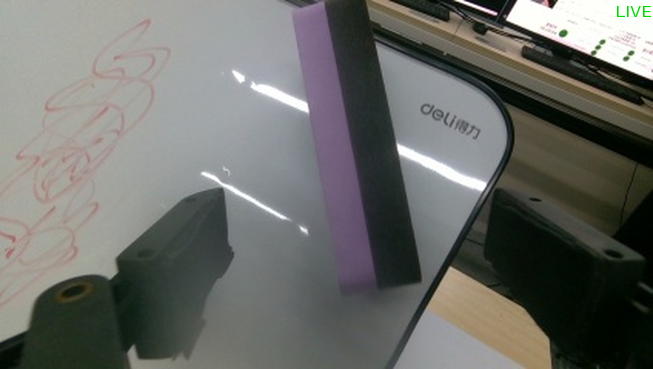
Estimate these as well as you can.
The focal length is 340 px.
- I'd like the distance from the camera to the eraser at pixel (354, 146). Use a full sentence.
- The depth of the eraser at pixel (354, 146) is 11.6cm.
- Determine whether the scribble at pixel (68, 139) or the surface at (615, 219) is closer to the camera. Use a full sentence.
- The scribble at pixel (68, 139) and the surface at (615, 219) differ in depth, and the closer of them is the scribble at pixel (68, 139).
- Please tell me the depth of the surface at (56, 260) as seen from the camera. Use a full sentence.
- Measured from the camera, the surface at (56, 260) is 18.7cm away.
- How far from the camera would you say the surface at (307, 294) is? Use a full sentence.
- In camera coordinates, the surface at (307, 294) has a depth of 16.1cm.
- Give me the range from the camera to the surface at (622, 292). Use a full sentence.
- The z-distance from the camera to the surface at (622, 292) is 6.6cm.
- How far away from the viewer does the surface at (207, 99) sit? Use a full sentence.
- In camera coordinates, the surface at (207, 99) has a depth of 18.2cm.
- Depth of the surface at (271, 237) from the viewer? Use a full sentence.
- Relative to the camera, the surface at (271, 237) sits at a depth of 16.8cm.
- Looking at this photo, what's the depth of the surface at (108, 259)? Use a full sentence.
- The distance from the camera to the surface at (108, 259) is 18.1cm.
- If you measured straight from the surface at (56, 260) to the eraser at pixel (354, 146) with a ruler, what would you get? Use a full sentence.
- A straight line from the surface at (56, 260) to the eraser at pixel (354, 146) would be 18.5cm long.
